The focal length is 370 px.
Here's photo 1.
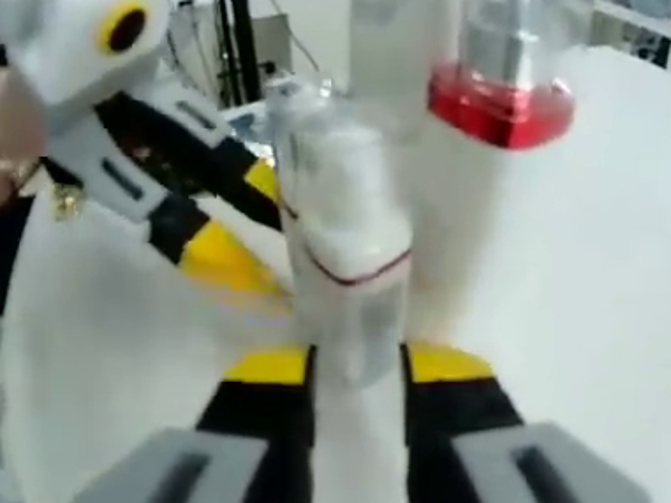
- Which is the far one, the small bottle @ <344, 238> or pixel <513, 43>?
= small bottle @ <344, 238>
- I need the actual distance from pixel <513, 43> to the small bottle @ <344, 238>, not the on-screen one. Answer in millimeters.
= 68
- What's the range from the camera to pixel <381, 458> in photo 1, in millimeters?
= 139
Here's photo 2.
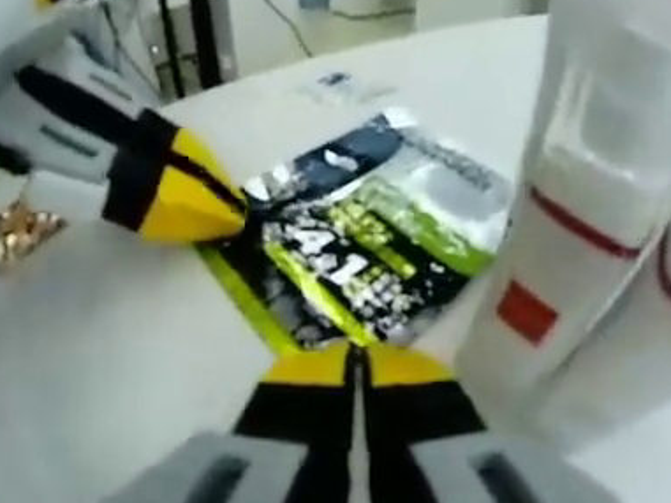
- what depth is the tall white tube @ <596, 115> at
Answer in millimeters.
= 46
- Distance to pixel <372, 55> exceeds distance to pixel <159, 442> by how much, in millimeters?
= 226
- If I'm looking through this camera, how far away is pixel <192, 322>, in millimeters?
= 140
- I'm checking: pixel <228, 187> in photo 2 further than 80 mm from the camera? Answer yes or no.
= yes
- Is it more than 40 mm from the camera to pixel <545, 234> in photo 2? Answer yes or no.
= yes
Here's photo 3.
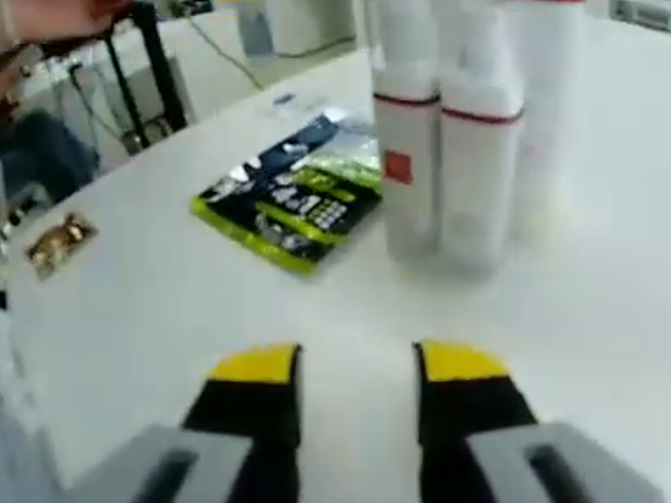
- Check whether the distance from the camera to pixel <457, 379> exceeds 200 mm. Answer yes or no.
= no
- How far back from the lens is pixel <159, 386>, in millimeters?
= 146
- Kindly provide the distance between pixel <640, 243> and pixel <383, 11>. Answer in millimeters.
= 177
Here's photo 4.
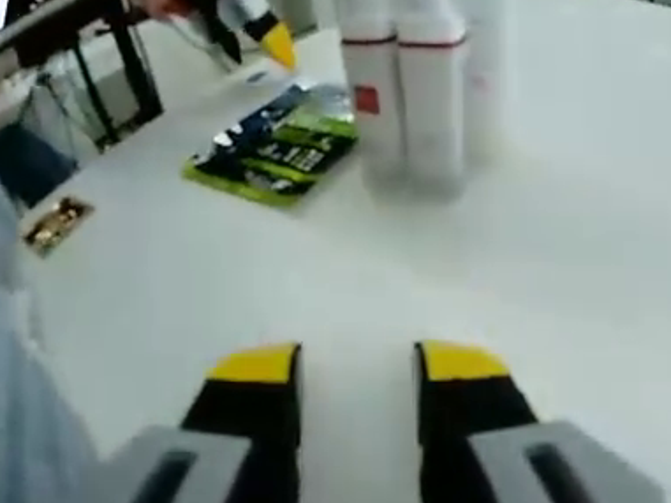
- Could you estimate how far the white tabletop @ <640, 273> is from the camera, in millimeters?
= 124
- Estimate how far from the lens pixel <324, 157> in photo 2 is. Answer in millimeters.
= 202
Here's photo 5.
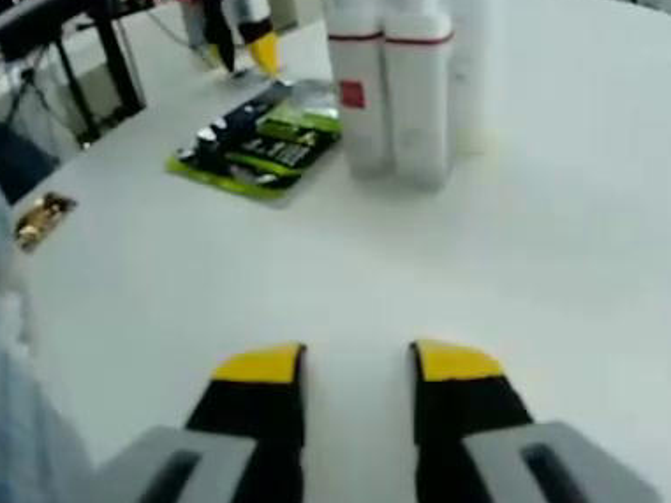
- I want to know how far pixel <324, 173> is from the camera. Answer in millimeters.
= 215
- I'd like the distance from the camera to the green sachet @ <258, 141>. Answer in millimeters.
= 246
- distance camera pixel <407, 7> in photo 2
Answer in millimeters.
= 2987
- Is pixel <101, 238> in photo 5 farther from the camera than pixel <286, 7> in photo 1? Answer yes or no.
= no
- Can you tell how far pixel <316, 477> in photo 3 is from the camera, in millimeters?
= 113
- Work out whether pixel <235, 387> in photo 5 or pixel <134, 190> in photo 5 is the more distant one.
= pixel <134, 190> in photo 5
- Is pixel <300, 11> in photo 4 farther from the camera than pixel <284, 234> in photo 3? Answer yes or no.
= yes
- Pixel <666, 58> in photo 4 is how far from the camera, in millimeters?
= 266
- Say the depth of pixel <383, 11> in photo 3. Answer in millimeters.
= 111
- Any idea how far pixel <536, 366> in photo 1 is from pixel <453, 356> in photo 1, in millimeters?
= 93
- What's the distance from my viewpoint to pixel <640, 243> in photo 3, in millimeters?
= 150
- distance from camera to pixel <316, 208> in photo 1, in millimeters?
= 103
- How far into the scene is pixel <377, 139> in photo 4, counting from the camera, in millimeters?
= 181
